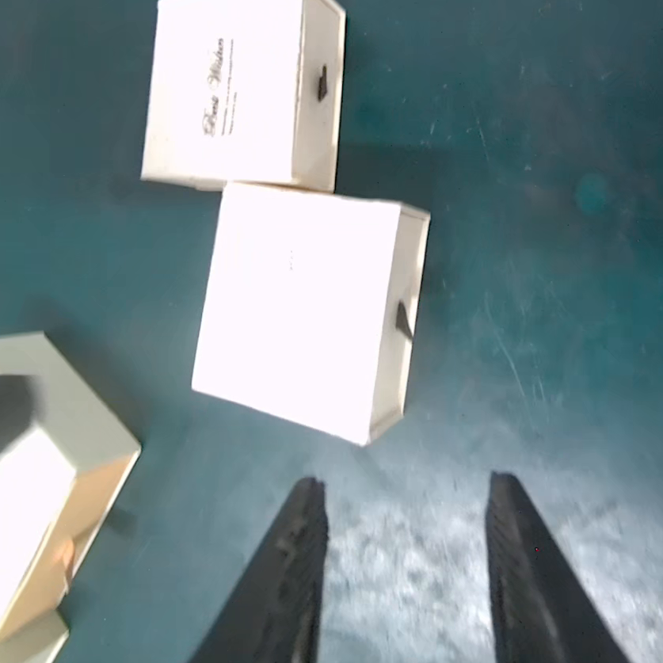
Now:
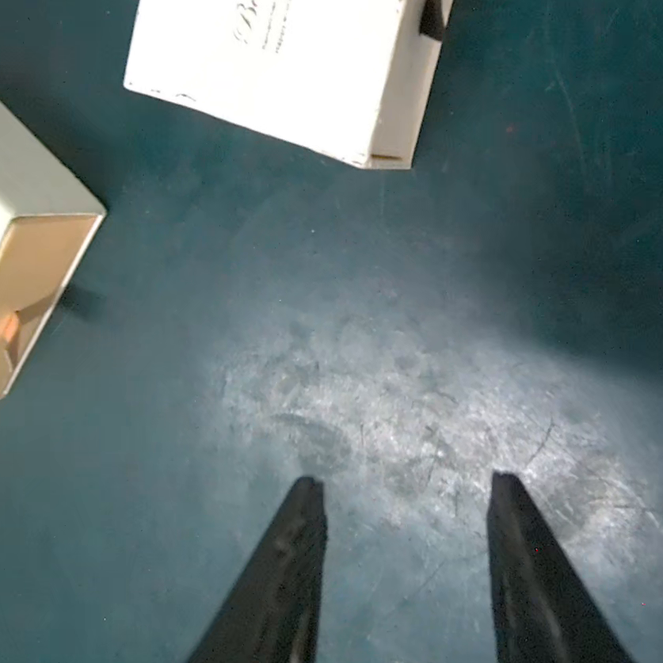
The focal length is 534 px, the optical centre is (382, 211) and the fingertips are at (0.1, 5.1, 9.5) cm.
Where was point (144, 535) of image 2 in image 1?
out of view
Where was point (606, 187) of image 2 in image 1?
[546, 424]
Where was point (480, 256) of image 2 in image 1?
[463, 484]
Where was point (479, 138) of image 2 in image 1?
[451, 390]
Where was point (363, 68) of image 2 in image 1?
[356, 370]
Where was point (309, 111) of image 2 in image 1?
[324, 395]
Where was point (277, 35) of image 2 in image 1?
[295, 344]
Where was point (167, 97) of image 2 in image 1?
[221, 396]
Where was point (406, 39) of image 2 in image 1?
[387, 339]
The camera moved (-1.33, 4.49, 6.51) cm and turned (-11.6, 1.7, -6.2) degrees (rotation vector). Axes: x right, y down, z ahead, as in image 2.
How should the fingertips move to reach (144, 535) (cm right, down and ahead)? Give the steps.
Same point in image 1: out of view, so can't triangulate
Estimated depth ≈ 20.1 cm
Right of the camera ≈ -9.0 cm
Down from the camera ≈ 11.4 cm
From the fingertips = (right, down, depth) - fingertips = (-9.0, 11.4, 20.1) - (0.1, 5.1, 9.5) = (-9.1, 6.3, 10.6) cm
Is that point where the fingertips would close? no
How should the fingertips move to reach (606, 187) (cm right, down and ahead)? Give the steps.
Same point in image 1: (546, 424)
Lens distortion: small, but non-square pixels can throw off triangulation
Estimated depth ≈ 14.8 cm
Right of the camera = (x - centre x) * depth / focal length = (606 - 382) * 14.8 / 534 = 6.2 cm
Down from the camera = (y - centre y) * depth / focal length = (187 - 211) * 14.8 / 534 = -0.7 cm
From the fingertips = (right, down, depth) - fingertips = (6.2, -0.7, 14.8) - (0.1, 5.1, 9.5) = (6.1, -5.8, 5.3) cm
Is that point where the fingertips would close? no
